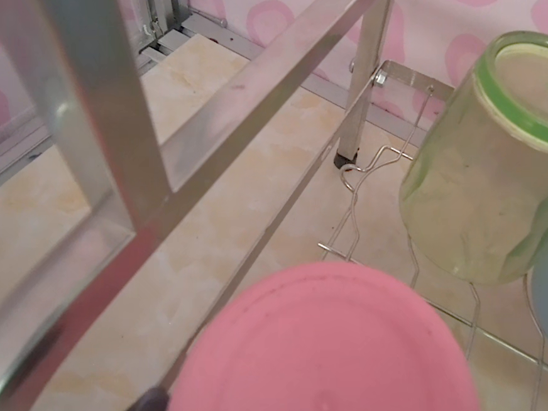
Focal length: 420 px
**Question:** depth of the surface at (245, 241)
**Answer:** Around 0.271 m.

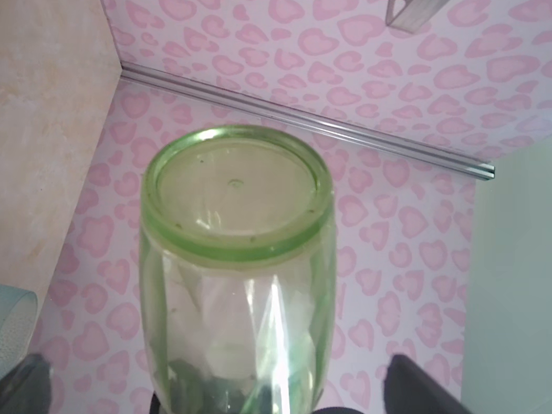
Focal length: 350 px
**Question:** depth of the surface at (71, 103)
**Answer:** Around 0.535 m.

